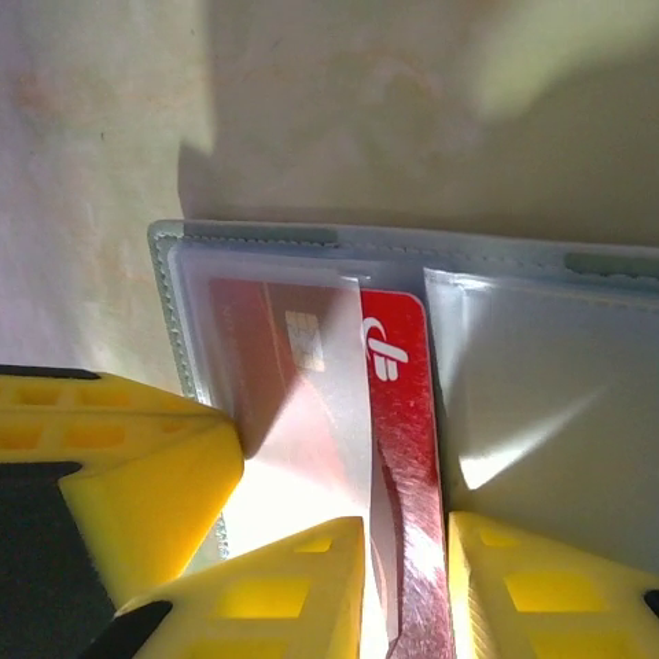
Depth-wise, along the approach, the red credit card near (394, 326) lies in front of the fingers by 10 mm.
Centering the claw on the red credit card near (394, 326) means moving it 2 mm left and 37 mm up.
